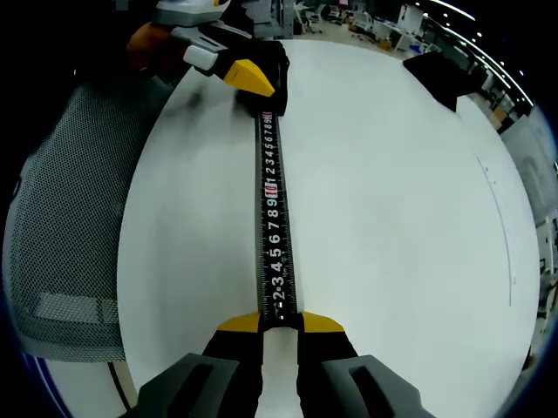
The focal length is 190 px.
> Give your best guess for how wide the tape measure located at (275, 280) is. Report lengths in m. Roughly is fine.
Approximately 0.02 metres.
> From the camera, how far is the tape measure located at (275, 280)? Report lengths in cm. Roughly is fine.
Approximately 11 centimetres.
